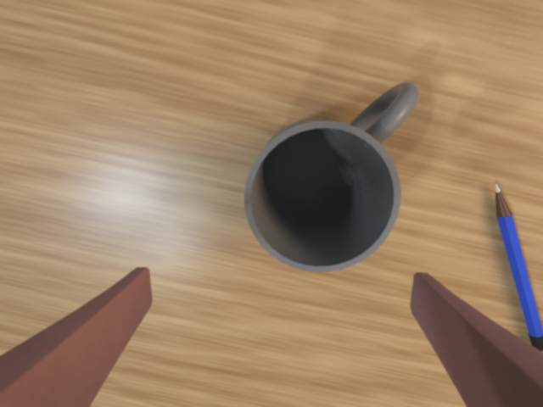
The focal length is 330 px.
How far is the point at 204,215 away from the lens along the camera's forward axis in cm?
24.0

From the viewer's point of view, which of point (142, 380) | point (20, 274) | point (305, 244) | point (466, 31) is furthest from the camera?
point (142, 380)

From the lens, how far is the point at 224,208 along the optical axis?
0.238 m

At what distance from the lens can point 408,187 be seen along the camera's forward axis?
0.230 metres

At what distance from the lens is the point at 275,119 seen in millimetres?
222

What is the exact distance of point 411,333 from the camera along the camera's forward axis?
25.8 centimetres

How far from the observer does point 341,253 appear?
16.2 cm

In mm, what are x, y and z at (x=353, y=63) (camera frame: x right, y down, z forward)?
(53, -91, 211)

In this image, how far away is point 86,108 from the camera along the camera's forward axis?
0.224 m

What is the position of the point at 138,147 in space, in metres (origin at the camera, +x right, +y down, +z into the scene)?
(-0.094, -0.039, 0.230)

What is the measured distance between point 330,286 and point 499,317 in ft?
0.437

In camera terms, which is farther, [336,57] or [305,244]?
[336,57]

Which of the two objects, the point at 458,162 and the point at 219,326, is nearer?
the point at 458,162

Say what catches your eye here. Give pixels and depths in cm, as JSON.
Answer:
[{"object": "mug", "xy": [329, 186], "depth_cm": 22.8}, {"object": "pencil", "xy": [518, 270], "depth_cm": 23.2}]

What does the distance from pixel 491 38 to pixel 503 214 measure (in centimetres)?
11.5

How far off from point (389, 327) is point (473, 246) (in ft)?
0.291

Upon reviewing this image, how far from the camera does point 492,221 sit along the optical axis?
0.233 meters

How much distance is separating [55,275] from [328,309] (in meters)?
0.218
